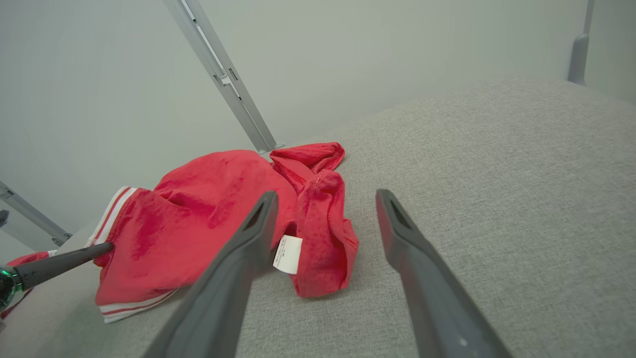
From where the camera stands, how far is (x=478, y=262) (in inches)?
6.96

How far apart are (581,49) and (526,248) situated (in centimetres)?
88.3

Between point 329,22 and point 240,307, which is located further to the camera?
point 329,22

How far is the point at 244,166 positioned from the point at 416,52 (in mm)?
621

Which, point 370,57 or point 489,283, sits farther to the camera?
point 370,57

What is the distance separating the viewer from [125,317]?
26.3 centimetres

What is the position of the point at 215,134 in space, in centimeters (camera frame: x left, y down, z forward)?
(34.1, -14.4, 81.0)

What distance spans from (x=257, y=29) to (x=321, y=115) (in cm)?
29.3

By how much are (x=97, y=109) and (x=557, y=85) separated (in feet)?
3.675

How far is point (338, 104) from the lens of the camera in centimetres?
75.7

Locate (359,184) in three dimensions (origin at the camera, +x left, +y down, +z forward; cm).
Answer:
(-4.9, 0.8, 28.6)

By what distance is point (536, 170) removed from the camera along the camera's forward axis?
0.711ft

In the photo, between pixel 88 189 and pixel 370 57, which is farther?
pixel 88 189

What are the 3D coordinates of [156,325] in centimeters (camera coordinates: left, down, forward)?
(16.1, 14.8, 23.8)

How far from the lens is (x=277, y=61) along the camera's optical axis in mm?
684

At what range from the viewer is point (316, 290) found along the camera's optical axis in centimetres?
18.8

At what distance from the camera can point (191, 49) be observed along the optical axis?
665 mm

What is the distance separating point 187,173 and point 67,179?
92.2 centimetres

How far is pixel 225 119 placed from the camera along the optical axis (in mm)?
781

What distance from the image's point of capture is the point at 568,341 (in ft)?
0.421

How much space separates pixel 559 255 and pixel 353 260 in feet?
0.461

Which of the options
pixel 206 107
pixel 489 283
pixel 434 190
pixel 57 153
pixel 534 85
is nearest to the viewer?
pixel 489 283

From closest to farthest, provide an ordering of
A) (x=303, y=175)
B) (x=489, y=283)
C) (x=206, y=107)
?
(x=489, y=283) → (x=303, y=175) → (x=206, y=107)
